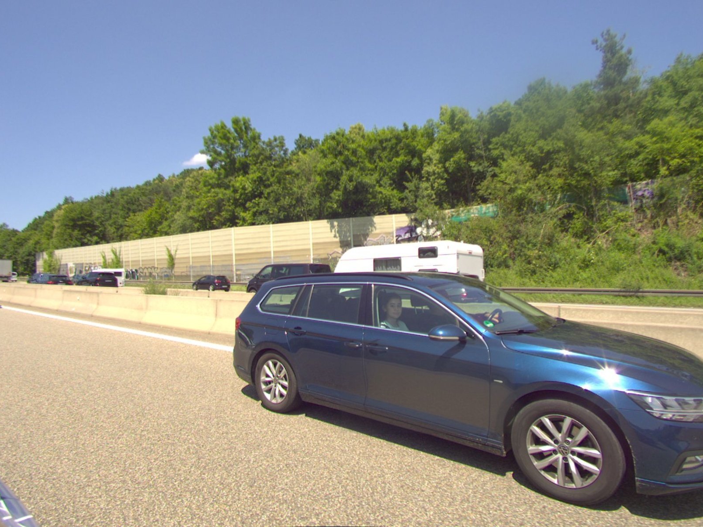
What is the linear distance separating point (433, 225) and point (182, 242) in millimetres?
28788

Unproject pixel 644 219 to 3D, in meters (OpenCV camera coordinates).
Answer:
(20.25, -2.98, 31.09)

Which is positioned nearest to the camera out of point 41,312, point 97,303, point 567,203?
point 97,303

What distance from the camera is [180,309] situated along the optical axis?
11170 mm

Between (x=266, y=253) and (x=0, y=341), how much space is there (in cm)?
3388

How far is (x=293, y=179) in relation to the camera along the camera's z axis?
46.1 metres

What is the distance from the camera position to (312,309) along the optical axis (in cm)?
574

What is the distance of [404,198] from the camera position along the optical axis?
144 feet

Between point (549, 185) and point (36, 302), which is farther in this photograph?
point (549, 185)

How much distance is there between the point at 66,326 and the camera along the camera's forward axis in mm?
12001

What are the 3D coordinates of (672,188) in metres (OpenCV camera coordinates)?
(20.12, -4.60, 28.25)

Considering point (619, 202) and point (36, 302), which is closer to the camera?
point (36, 302)

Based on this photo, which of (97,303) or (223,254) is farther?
(223,254)

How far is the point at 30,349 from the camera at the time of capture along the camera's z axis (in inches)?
327

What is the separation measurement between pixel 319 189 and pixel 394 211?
7737mm

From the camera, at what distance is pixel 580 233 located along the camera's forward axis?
1246 inches

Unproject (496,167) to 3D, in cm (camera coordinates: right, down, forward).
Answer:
(1211, -778, 3719)

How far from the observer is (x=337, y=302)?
15.5ft

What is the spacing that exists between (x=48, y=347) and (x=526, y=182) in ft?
111

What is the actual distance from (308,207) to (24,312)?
1140 inches

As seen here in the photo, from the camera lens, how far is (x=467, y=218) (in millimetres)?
38887

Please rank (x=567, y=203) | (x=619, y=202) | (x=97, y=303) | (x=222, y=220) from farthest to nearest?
1. (x=222, y=220)
2. (x=567, y=203)
3. (x=619, y=202)
4. (x=97, y=303)

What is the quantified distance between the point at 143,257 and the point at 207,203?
13.5 m
